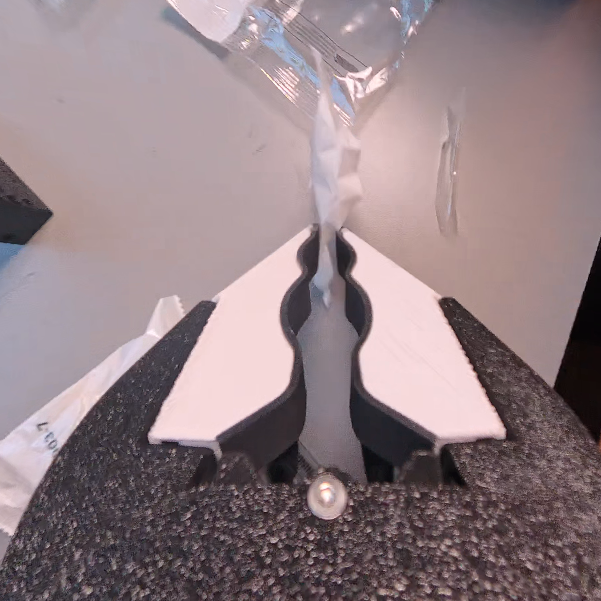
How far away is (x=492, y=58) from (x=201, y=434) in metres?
0.20

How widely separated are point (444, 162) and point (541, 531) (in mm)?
155

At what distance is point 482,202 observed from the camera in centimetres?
16.0

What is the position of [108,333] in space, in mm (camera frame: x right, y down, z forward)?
(-97, 14, 197)

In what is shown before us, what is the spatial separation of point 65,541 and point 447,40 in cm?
21.9

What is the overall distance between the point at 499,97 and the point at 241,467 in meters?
0.19

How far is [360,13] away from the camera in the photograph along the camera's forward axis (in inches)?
6.50

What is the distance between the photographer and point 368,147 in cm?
16.8

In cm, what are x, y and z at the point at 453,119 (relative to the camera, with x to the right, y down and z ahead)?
(7.6, -8.9, 16.0)

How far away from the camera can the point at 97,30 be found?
191mm

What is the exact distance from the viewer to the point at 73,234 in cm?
19.9

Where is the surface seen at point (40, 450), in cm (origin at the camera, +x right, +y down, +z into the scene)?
(-11.2, 6.3, 17.6)

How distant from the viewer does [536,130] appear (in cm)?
15.3

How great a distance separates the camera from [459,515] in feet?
0.17

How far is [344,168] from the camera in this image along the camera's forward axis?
133mm

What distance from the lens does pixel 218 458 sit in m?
0.07
